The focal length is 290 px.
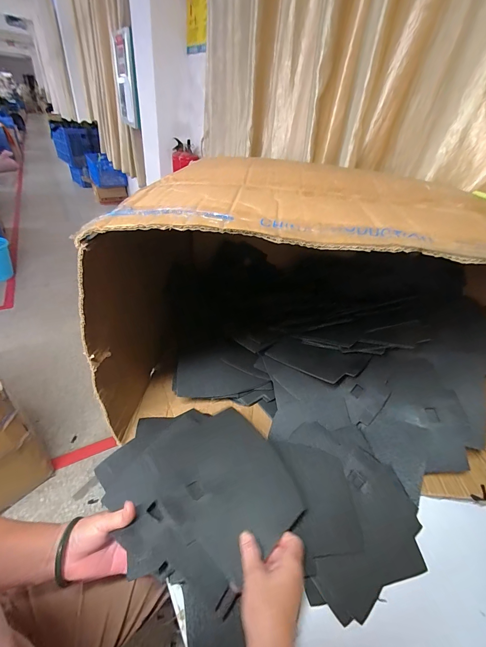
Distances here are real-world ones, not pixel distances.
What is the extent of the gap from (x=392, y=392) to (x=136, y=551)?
504 millimetres

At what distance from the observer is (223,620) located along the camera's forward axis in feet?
1.16

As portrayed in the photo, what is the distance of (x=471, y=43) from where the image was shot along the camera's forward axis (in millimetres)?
602

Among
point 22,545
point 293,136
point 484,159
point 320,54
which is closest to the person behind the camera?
point 22,545

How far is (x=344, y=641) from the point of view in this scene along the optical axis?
362 mm

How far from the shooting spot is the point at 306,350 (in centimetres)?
67.0

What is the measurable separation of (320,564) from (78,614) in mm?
351

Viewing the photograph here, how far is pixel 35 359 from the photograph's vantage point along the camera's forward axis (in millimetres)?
1594

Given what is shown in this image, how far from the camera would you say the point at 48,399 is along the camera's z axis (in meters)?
1.43

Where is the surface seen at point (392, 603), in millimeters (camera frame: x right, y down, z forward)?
(203, 383, 392)

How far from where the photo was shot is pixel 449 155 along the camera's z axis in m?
0.69

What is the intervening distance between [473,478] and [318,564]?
0.33m

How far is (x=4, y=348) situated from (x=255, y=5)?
2.05 meters

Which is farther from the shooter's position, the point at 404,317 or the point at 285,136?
the point at 285,136

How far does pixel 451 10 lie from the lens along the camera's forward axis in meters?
0.63

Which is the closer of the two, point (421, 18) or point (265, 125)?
point (421, 18)

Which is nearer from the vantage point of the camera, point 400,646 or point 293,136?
point 400,646

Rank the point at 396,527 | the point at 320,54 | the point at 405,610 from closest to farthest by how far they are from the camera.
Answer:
the point at 405,610 < the point at 396,527 < the point at 320,54

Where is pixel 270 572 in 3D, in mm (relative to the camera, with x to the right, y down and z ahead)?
(31, 278, 320)

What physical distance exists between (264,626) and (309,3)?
1.48 m

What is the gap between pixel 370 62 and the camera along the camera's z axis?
759 mm

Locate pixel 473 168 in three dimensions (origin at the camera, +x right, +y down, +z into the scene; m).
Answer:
(0.548, -0.371, 0.686)

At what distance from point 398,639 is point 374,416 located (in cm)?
30.1
